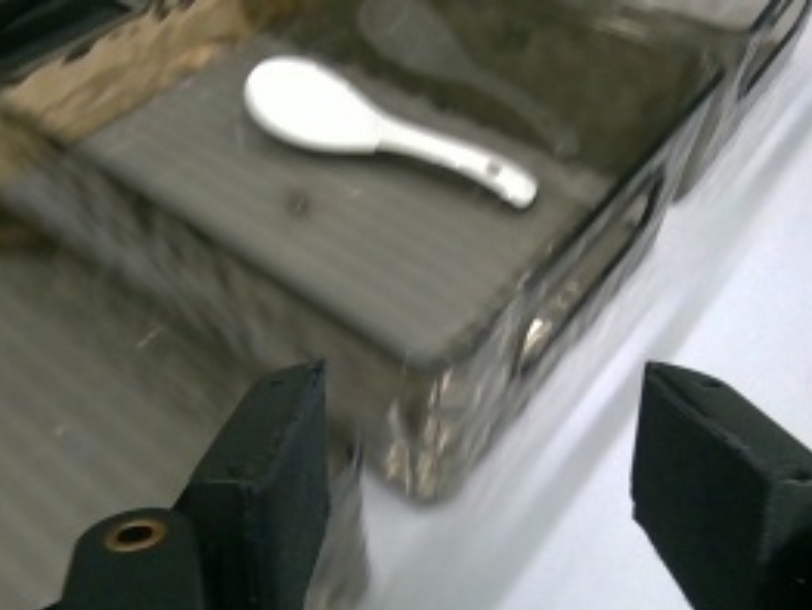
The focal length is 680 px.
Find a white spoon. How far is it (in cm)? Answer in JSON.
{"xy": [379, 128], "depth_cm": 29.2}
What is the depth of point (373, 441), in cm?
19.3
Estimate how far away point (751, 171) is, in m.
0.296
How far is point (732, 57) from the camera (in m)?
0.219
